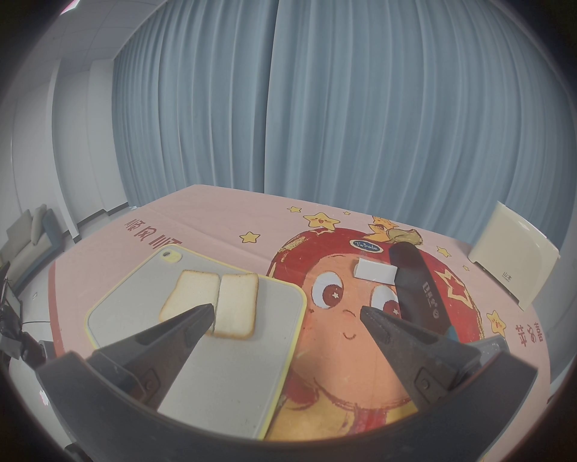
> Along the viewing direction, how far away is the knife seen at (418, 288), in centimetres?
13.6 centimetres
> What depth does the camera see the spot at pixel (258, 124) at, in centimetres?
79.9 centimetres
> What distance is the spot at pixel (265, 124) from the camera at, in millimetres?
801 millimetres
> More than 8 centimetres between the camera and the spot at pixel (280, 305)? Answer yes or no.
Yes
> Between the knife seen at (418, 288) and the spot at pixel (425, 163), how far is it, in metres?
0.845 metres
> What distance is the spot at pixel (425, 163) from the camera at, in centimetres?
60.5 centimetres
